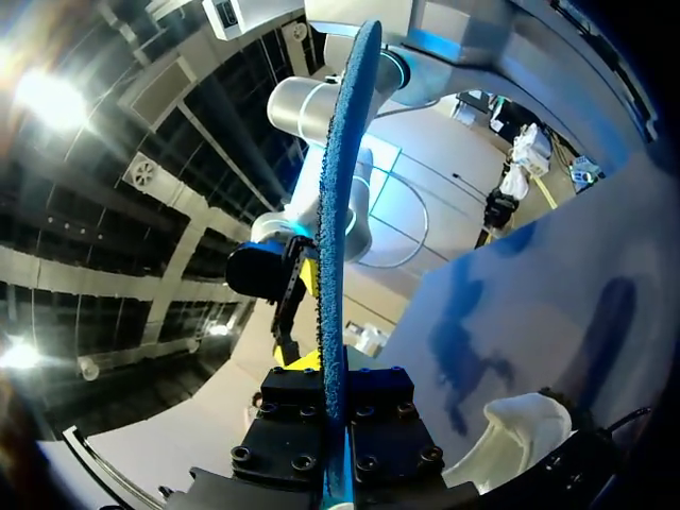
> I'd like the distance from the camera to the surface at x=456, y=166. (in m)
2.083 m
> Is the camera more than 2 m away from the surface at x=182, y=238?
Yes
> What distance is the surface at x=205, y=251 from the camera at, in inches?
189.8 in
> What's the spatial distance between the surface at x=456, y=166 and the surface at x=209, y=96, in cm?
444.8 cm
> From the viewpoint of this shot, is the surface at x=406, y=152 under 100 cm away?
No
